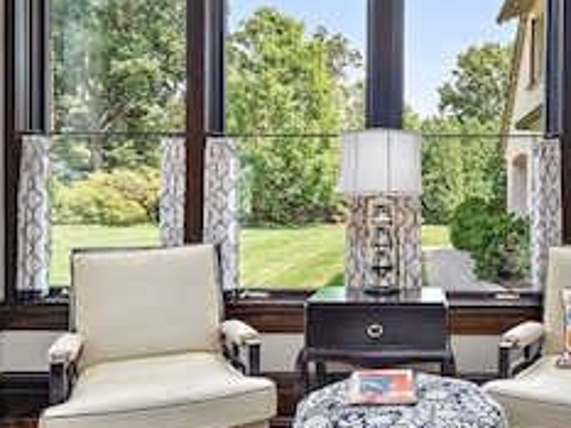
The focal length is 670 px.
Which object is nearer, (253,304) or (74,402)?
(74,402)

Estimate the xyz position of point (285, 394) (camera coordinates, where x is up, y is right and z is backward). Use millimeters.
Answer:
(-1007, 37, -3806)

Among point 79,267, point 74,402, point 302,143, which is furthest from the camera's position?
point 302,143

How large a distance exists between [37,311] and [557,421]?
2889 mm

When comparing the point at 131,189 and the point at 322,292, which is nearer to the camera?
the point at 322,292

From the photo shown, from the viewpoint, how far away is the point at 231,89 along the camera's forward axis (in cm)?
400

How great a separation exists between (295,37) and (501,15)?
3.92 ft

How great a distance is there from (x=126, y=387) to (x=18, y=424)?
1557mm

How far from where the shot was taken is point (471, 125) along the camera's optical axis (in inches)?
146

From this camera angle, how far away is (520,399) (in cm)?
245

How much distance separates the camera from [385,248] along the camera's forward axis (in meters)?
3.40

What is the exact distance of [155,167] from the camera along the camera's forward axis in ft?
13.3

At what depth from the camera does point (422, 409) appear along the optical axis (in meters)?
2.16

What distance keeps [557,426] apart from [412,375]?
0.58 metres

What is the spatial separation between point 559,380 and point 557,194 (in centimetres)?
127

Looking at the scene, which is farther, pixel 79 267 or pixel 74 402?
pixel 79 267

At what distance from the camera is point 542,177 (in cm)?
347

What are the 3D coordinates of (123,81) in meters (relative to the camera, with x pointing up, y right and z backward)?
(0.76, -0.87, -4.09)

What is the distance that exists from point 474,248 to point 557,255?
73cm

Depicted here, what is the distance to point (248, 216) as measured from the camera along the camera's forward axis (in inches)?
158

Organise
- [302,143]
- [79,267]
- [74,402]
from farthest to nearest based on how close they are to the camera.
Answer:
[302,143], [79,267], [74,402]

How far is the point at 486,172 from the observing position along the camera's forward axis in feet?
12.2

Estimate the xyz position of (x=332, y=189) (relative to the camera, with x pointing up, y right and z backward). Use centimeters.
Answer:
(14, 30, -393)
